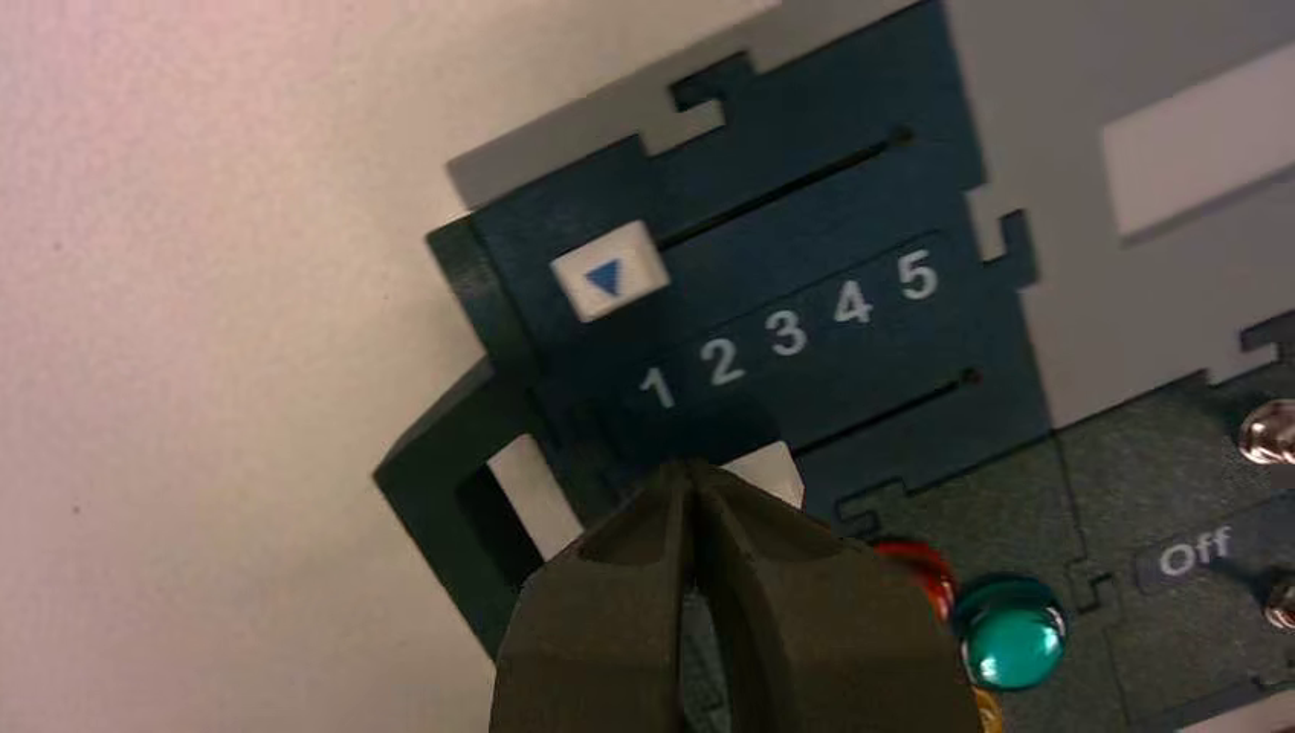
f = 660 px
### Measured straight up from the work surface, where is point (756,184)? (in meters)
0.088m

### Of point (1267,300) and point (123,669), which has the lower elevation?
Point (123,669)

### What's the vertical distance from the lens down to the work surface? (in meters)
0.222m

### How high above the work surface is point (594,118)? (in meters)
0.088m

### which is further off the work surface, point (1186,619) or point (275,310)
Point (1186,619)

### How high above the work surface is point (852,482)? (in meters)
0.087m

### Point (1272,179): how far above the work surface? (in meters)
0.085m

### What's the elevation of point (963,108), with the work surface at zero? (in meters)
0.087m

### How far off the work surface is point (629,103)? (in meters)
0.088m

